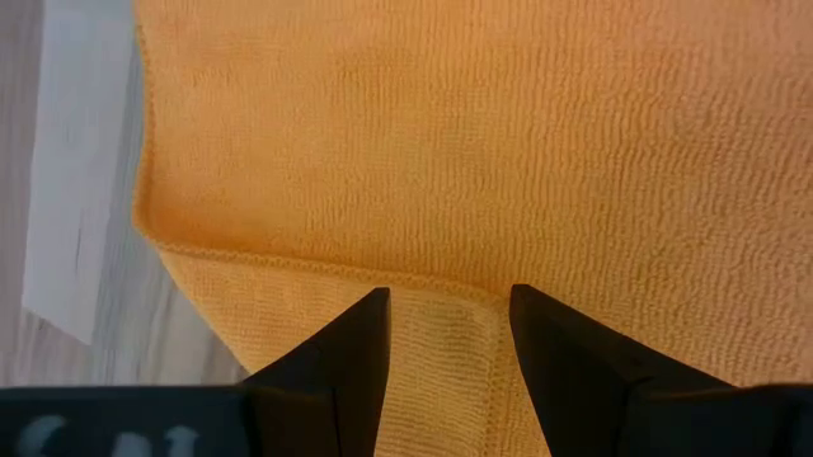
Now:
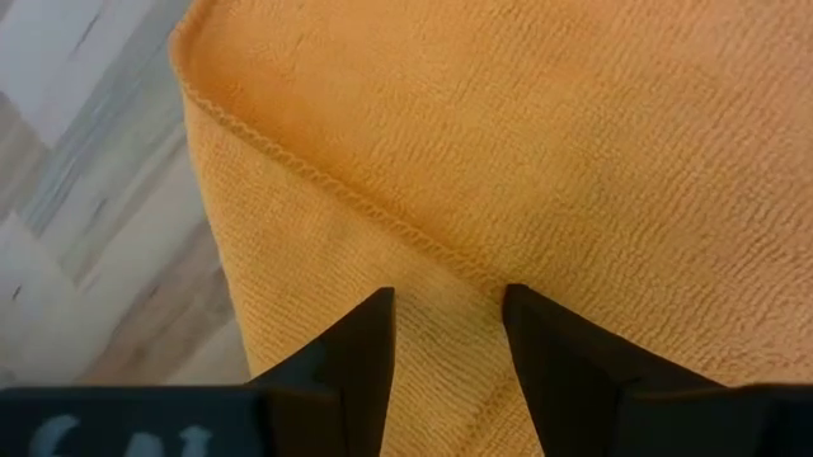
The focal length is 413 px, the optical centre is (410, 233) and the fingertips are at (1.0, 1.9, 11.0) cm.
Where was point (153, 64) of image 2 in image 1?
[127, 247]
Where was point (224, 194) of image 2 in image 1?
[218, 306]
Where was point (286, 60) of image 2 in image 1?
[217, 189]
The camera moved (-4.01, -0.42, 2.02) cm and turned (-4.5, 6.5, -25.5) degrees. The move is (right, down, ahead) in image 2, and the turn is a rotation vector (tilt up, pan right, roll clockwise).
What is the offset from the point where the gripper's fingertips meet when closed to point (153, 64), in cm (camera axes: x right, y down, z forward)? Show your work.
Same point in image 1: (127, 247)
Lens distortion: small
Without the rotation = (127, 247) rotated by (4.5, -6.5, 25.5) degrees = (81, 68)
Disparity in x = 81 - 153 = -72 px
Pixels from centre = 81 - 410 = -329 px
Depth = (focal length * move right - pixels from centre * move ahead) / disparity = (413 * (-4.01) - (-329) * 2.02) / (-72) = (-1656.13 - (-664.58)) / (-72) = -991.55 / (-72) = 13.8 cm
Right of the camera = (x - centre x) * depth / focal length = (153 - 410) * 13.8 / 413 = -8.6 cm
Down from the camera = (y - centre y) * depth / focal length = (64 - 233) * 13.8 / 413 = -5.6 cm
From the fingertips = (right, down, depth) - fingertips = (-8.6, -5.6, 13.8) - (1.0, 1.9, 11.0) = (-9.6, -7.5, 2.8) cm
Would closing now pinch that exact spot? no
